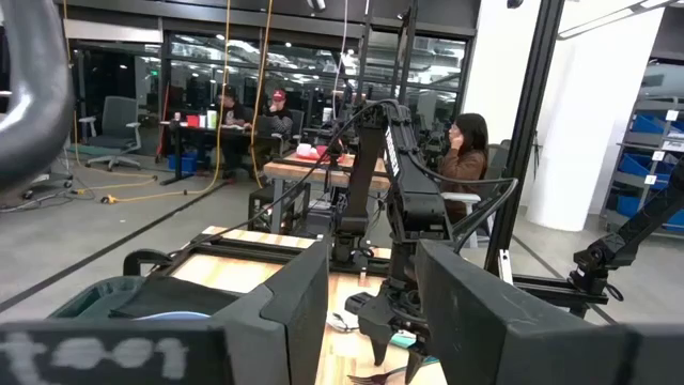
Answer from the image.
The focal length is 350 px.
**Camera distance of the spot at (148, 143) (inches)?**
About 174.3 inches.

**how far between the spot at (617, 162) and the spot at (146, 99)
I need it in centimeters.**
About 565.3 centimeters.

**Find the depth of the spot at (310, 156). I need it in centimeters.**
About 235.1 centimeters.

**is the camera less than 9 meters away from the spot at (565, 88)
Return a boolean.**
True

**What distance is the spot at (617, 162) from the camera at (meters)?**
About 3.935 meters.

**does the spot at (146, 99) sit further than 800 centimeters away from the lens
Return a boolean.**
False

